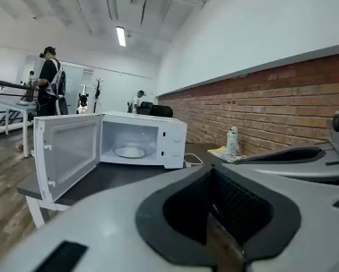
Q1. How far into the scene is the point at [306, 58], counting from the camera? [meters] Number only.
A1. 0.39

Q2. Give me the depth of the plate at [129, 152]. [meters] Number only.
A2. 0.77

Q3. From the camera, how far is the point at [124, 80]? [meters] Number only.
A3. 4.60

Q4. What's the camera depth reading for the point at [283, 153]? [meters] Number only.
A4. 0.12

Q5. Can you tell how far the point at [159, 51] is from the camera? [meters] Number only.
A5. 4.30

Q6. Of the two, the point at [186, 66] and the point at [164, 30], which one is farther back?
A6. point at [164, 30]

Q7. What is the distance between the camera and the point at [152, 120]? [meters] Number only.
A7. 0.72

Q8. Measure the straight-line distance from the plate at [129, 152] to the point at [306, 58]. [meters] Number only.
A8. 1.08

